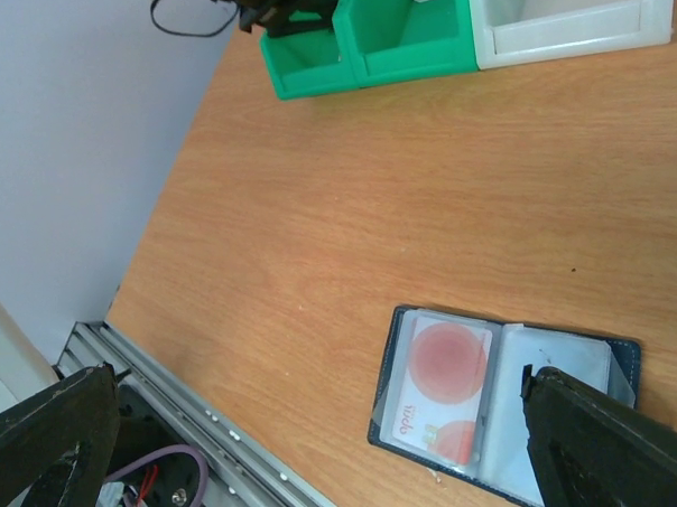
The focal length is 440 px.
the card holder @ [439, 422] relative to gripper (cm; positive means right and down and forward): +8, +16, +13
